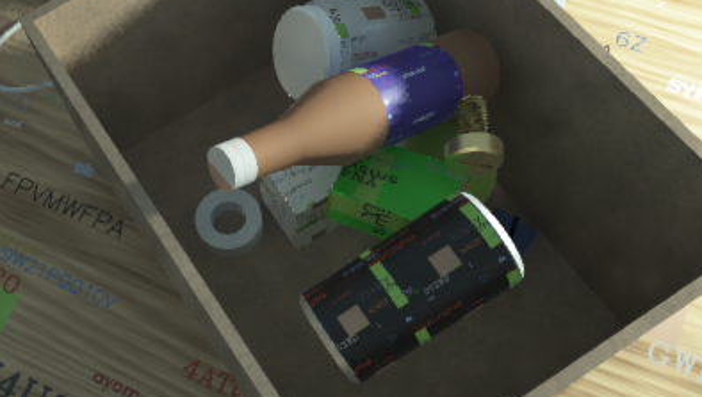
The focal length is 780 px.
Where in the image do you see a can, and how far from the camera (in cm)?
(412,285), 46.0 cm

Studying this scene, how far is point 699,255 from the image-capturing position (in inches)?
21.74

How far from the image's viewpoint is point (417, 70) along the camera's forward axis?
55.3 cm

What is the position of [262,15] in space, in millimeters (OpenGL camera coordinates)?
(-80, 163, -699)

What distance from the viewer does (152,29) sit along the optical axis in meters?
0.615

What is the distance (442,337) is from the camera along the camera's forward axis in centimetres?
66.9

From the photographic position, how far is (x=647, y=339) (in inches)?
26.87

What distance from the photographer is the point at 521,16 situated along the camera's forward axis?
1.868 feet

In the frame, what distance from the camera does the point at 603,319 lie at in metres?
0.684

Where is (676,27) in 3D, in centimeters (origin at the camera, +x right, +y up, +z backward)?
(30.0, 16.0, -81.2)

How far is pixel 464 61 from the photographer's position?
22.76 inches

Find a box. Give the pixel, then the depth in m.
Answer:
[391,191], 0.546 m
